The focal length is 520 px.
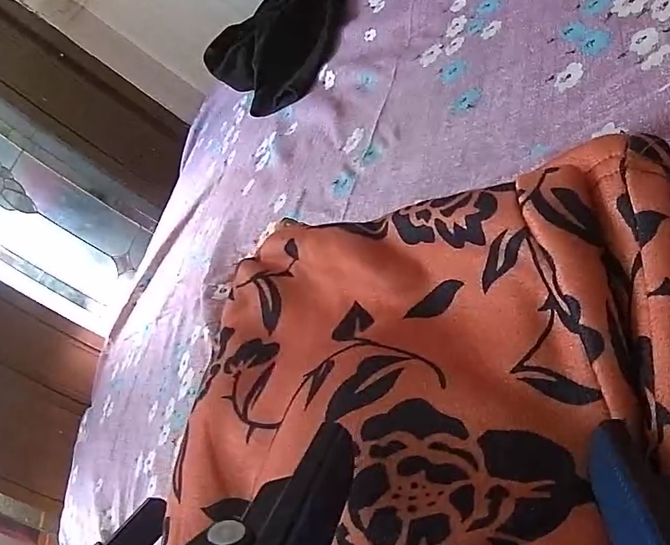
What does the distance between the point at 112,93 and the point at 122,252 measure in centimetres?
41.5

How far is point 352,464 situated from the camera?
0.370 ft

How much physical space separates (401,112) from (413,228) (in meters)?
0.20

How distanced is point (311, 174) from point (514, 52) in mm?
199

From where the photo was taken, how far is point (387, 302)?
0.594 feet

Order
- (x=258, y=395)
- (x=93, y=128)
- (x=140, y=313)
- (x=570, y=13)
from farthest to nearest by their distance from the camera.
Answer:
1. (x=93, y=128)
2. (x=140, y=313)
3. (x=570, y=13)
4. (x=258, y=395)

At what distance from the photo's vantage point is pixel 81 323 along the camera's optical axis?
1092 mm

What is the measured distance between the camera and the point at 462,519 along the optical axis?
104 mm

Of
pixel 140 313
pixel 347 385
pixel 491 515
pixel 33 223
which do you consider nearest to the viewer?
pixel 491 515

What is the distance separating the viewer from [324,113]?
1.595 ft

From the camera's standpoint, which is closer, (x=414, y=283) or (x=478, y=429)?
(x=478, y=429)

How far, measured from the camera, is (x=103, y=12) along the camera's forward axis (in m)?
1.15

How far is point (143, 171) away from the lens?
1244 millimetres

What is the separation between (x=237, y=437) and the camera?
19.2 cm

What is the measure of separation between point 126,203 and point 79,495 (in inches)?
31.35

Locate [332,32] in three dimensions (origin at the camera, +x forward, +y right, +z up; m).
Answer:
(0.577, -0.016, 0.289)

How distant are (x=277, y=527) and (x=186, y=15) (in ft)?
4.20

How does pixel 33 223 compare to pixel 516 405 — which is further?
pixel 33 223

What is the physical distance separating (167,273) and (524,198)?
0.58m

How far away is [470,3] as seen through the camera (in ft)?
1.24

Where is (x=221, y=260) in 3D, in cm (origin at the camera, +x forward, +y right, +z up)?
(47.6, -10.8, 1.1)

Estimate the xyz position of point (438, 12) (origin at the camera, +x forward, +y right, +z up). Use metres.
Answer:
(0.413, 0.081, 0.234)

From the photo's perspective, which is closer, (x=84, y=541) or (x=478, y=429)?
(x=478, y=429)
